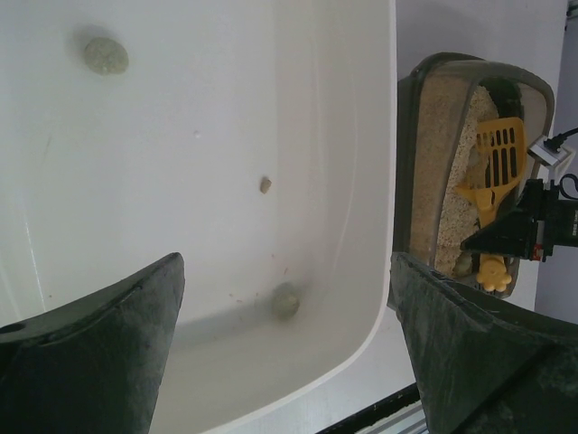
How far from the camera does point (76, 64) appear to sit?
0.870 feet

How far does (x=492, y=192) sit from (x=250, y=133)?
34.9 centimetres

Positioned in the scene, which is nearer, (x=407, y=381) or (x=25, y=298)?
(x=25, y=298)

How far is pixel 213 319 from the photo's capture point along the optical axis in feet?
1.161

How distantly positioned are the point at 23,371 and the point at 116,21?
0.977 feet

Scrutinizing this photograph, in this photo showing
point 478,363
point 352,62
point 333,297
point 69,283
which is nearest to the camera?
point 478,363

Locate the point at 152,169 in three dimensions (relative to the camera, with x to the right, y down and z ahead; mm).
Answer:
(-121, -42, 304)

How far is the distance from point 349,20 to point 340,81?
2.30 inches

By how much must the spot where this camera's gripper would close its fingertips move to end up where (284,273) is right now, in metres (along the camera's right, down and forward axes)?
(-0.005, 0.044, 0.246)

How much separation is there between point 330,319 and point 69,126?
30.6 cm

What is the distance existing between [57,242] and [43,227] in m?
0.015

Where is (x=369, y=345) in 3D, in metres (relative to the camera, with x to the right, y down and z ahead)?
(0.110, 0.180, 0.492)

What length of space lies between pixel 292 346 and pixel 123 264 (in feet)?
0.613

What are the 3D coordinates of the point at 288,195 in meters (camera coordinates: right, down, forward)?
(-0.003, -0.024, 0.386)

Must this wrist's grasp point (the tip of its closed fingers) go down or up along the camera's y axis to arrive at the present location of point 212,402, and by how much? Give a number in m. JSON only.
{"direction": "down", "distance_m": 0.137}

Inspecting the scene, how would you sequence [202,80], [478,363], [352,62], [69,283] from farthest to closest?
[352,62] > [202,80] > [69,283] > [478,363]

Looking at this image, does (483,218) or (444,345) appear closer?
(444,345)

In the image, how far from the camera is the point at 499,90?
1.690 feet

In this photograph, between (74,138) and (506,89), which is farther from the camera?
(506,89)

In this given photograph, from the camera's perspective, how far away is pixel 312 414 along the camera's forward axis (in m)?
0.447

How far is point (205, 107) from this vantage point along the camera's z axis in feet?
1.061

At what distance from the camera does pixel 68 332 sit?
0.073 metres

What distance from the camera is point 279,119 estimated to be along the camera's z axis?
36.8 cm

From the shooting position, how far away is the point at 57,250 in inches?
10.74

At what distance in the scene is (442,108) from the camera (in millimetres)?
380

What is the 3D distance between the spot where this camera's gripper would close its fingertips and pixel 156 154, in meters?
0.208

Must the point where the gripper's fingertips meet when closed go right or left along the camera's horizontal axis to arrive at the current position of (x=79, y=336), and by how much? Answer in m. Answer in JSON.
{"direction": "left", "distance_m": 0.044}
